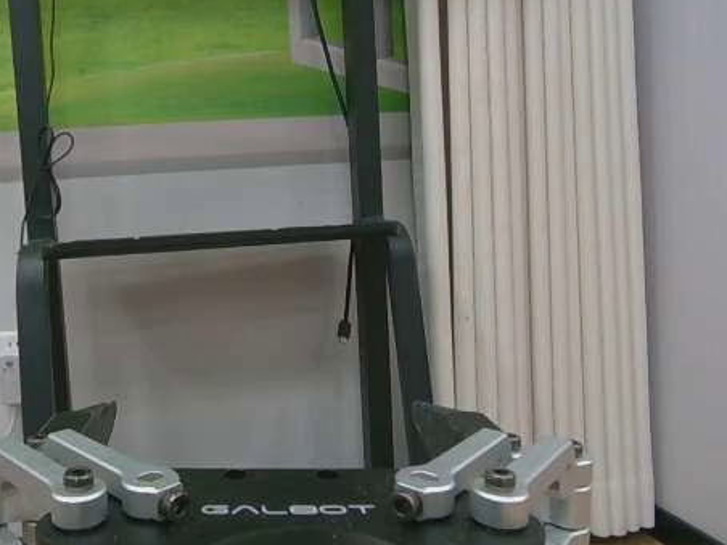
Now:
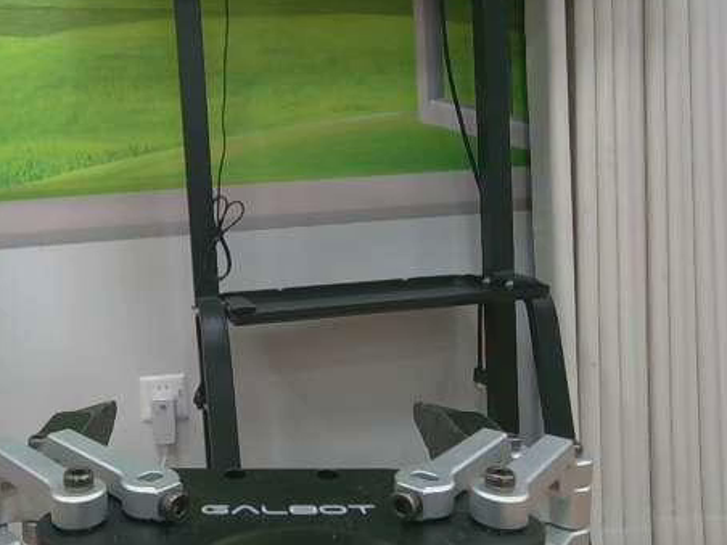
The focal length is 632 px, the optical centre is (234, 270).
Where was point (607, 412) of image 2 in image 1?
[483, 370]
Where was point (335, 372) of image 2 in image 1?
[202, 330]
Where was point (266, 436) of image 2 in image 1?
[127, 399]
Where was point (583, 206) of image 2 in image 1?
[454, 147]
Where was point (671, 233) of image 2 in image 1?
[550, 179]
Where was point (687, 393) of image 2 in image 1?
[569, 350]
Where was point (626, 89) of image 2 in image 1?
[500, 22]
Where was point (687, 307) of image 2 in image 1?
[568, 258]
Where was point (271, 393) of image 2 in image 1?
[132, 352]
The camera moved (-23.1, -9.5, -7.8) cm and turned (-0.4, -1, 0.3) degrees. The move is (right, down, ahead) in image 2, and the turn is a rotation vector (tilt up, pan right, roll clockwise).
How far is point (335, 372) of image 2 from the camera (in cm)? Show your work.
Match in image 1: (202, 330)
Lens distortion: small
With the camera's turn undone = (202, 330) rotated by (0.4, 1, -0.3) degrees = (213, 326)
Parallax in x = 213 - 335 = -122 px
Pixels from centre = 213 - 234 = -21 px
Depth = (focal length * move right - pixels from centre * move ahead) / parallax = (632 * (-23.1) - (-21) * (-7.8)) / (-122) = (-14599.2 - 163.8) / (-122) = -14763 / (-122) = 121.0 cm
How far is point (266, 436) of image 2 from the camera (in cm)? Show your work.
Match in image 1: (127, 399)
Lens distortion: small
With the camera's turn undone = (127, 399) rotated by (0.4, 1, -0.3) degrees = (139, 395)
Parallax in x = 139 - 266 = -127 px
Pixels from centre = 139 - 234 = -95 px
Depth = (focal length * move right - pixels from centre * move ahead) / parallax = (632 * (-23.1) - (-95) * (-7.8)) / (-127) = (-14599.2 - 741) / (-127) = -15340.2 / (-127) = 120.8 cm
